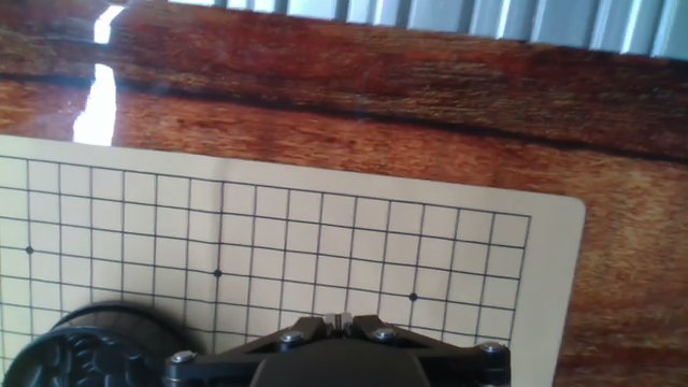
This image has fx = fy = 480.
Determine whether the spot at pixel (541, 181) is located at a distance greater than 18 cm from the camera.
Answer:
yes
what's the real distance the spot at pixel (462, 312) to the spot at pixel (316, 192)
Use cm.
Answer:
~13.4 cm
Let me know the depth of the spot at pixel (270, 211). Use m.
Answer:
~0.342 m
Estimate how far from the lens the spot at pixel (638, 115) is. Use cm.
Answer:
~31.6 cm
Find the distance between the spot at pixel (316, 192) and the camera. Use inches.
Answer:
~13.3 in
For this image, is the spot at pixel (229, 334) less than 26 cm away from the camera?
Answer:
no
